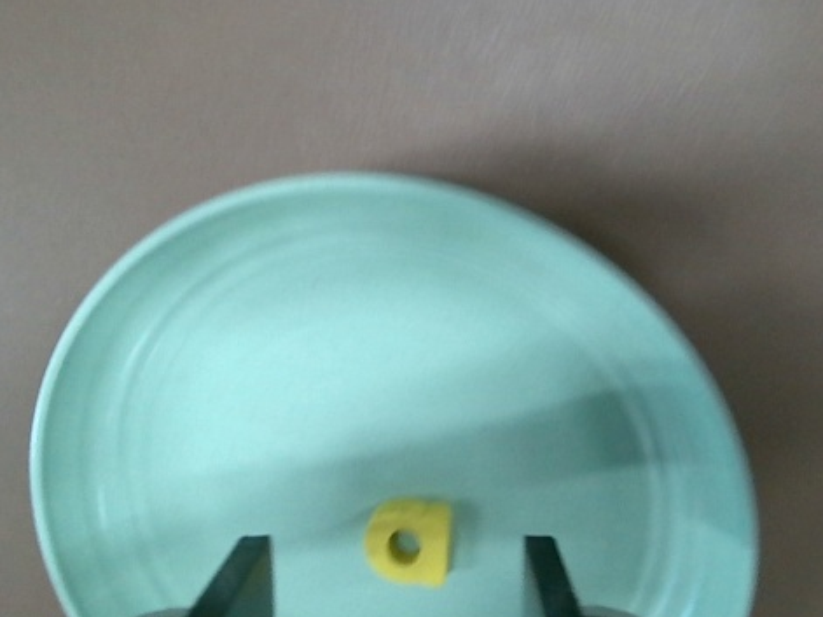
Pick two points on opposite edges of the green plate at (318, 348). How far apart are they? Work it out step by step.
True size ~ 18.4 cm
Edges: (32, 449), (740, 449)
Apparent size = 740 - 32 = 708 px
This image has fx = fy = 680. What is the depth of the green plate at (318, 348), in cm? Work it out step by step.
Distance = focal length * true size / apparent size = 680 * 18.4 / 708 = 17.7 cm
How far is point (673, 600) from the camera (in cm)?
18.1
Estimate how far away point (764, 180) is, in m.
0.166
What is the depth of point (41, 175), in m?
0.196
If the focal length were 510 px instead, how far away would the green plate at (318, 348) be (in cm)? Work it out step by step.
Distance = focal length * true size / apparent size = 510 * 18.4 / 708 = 13.3 cm
